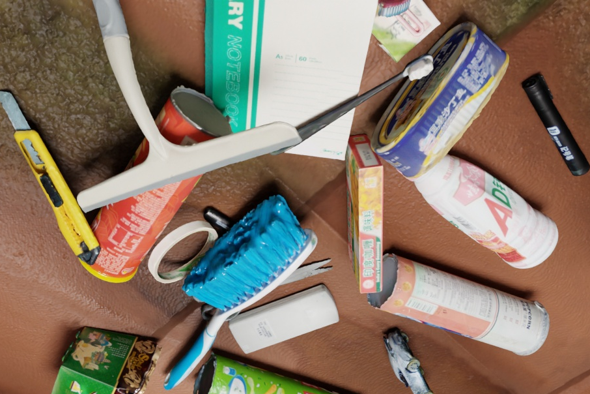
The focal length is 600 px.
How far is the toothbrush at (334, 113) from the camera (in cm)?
57.0
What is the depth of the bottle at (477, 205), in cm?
65.3
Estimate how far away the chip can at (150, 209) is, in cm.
60.9
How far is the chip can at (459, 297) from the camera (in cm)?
72.6
